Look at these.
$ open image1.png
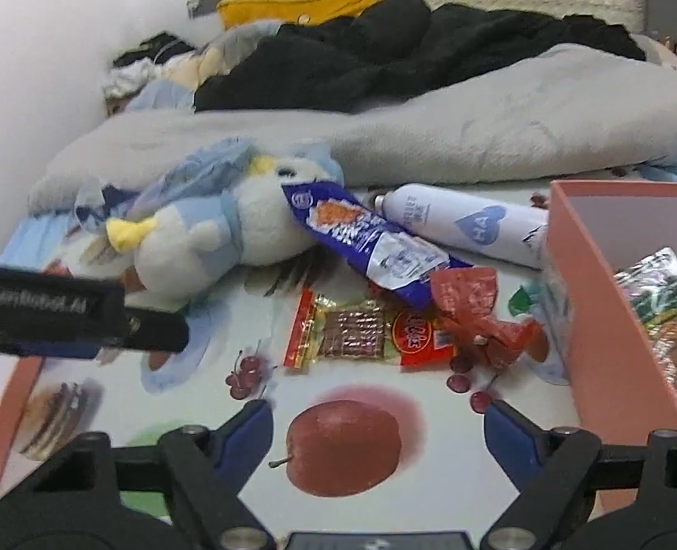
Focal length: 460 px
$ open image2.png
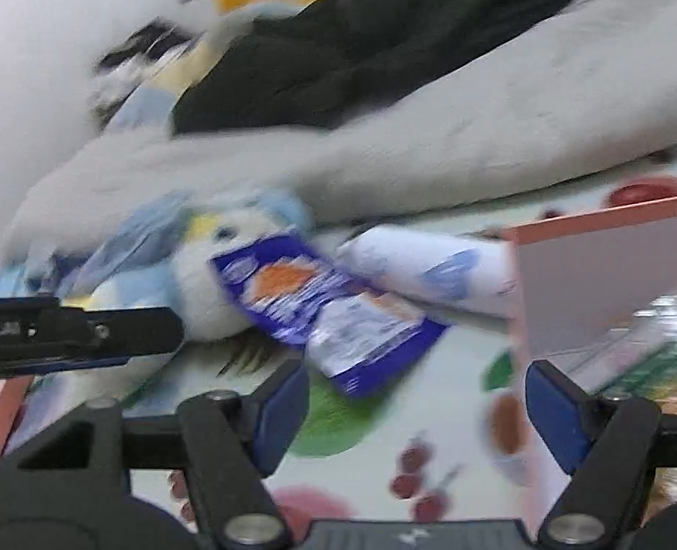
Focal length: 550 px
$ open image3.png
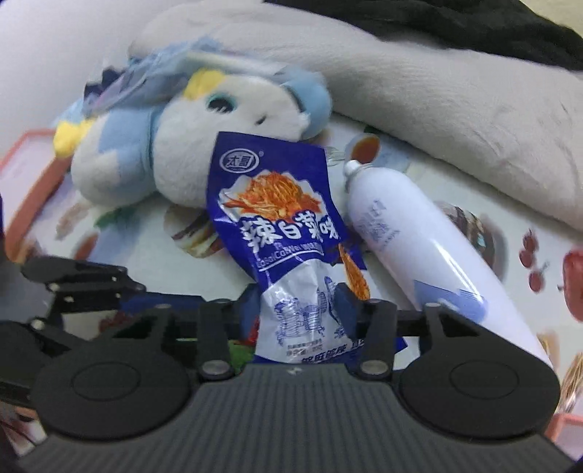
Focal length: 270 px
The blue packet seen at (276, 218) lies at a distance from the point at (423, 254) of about 10 cm.
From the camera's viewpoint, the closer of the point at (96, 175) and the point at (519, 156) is the point at (96, 175).
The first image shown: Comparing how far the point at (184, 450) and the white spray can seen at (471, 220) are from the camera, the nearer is the point at (184, 450).
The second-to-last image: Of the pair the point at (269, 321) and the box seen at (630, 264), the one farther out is the point at (269, 321).
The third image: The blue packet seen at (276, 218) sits 16 cm from the camera.
